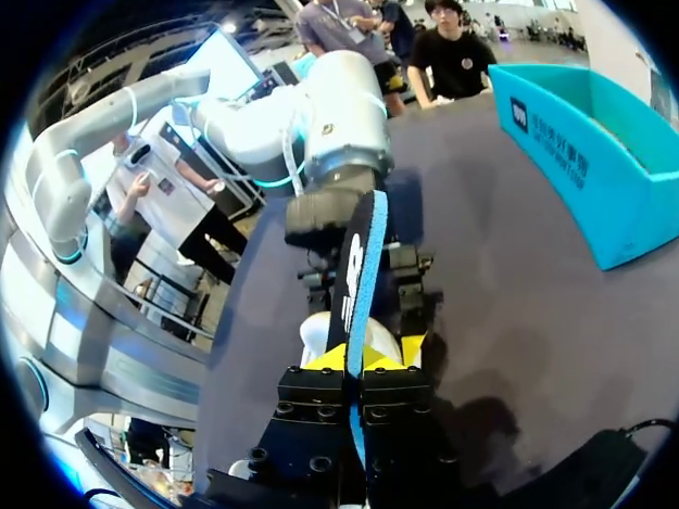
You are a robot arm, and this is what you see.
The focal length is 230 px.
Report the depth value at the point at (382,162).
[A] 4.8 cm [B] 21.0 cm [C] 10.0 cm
[B]
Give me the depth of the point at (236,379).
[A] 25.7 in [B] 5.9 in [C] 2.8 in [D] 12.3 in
[D]
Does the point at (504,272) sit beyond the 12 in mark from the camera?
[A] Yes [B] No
[B]
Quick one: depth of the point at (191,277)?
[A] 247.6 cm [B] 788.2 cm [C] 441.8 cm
[A]
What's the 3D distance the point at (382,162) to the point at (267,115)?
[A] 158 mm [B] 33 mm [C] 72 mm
[A]
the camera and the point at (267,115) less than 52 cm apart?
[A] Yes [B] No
[A]
